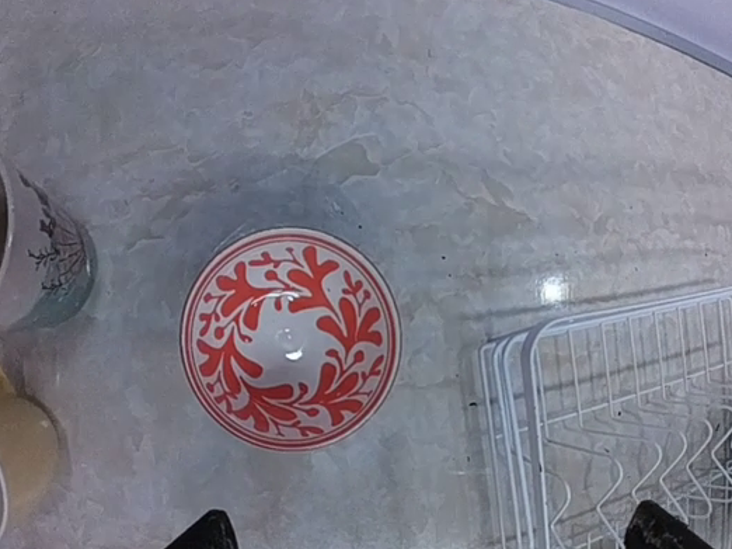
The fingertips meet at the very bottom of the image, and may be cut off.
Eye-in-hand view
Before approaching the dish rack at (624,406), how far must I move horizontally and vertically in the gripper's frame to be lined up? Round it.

right by 17 centimetres; down by 17 centimetres

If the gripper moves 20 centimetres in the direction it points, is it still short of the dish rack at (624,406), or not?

yep

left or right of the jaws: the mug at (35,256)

left

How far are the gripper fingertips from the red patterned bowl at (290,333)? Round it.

21 centimetres

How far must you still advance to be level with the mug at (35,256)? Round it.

10 centimetres

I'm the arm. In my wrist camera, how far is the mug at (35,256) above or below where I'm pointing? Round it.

up by 3 centimetres

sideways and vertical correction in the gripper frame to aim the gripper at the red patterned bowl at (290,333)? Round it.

left by 8 centimetres; down by 6 centimetres

